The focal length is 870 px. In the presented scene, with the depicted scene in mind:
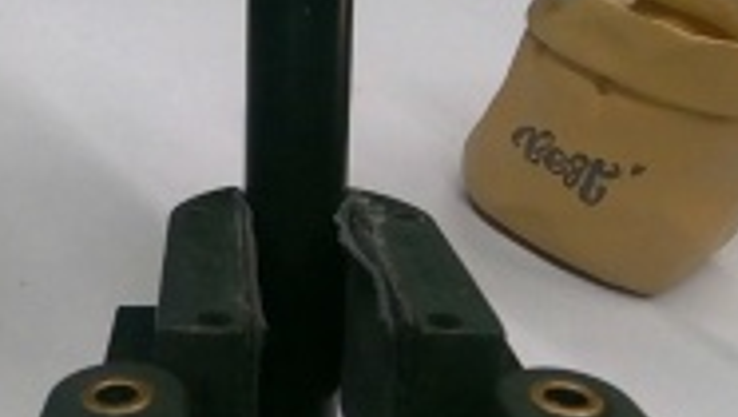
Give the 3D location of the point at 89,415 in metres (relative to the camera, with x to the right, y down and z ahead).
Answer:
(-0.021, 0.016, 0.062)

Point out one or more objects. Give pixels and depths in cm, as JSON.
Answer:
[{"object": "holder", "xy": [656, 129], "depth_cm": 24.0}, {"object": "glossy black handle", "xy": [299, 204], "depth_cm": 8.7}]

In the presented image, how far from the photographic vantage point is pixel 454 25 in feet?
1.44

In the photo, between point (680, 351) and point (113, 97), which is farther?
point (113, 97)

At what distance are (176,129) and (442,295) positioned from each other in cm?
23.6

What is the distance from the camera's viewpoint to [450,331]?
7.2 centimetres

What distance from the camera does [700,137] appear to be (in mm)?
239

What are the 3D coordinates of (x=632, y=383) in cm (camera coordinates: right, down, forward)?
(6.6, 4.5, 23.1)

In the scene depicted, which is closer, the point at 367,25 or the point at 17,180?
the point at 17,180

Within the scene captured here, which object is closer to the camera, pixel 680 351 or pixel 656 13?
pixel 680 351

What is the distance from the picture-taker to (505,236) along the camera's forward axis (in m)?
0.28

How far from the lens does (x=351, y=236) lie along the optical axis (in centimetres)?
8.8

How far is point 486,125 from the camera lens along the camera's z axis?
27.8cm

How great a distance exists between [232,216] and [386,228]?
0.051 feet

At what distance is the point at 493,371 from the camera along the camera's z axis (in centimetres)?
7.5

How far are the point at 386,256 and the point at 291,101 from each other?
18 millimetres

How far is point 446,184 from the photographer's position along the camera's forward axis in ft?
0.99

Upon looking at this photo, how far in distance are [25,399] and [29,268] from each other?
48 millimetres
